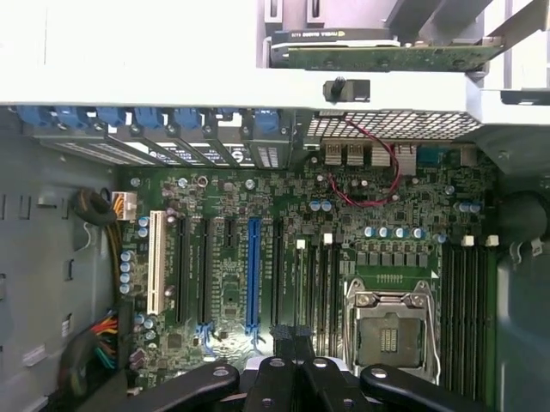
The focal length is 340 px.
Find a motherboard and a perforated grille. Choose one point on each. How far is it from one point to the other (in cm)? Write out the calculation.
Motherboard: at (241, 252), depth ≈ 29.5 cm
Perforated grille: at (388, 124), depth ≈ 22.3 cm
Gap in the image plane ≈ 14.0 cm
Depth gap = 29.5 − 22.3 = 7.2 cm
Total distance = √(gap in the image plane² + depth gap²) = √(14.0² + 7.2²) = 15.7 cm
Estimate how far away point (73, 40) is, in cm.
31.0
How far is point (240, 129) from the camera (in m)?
0.187
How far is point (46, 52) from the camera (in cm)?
31.0
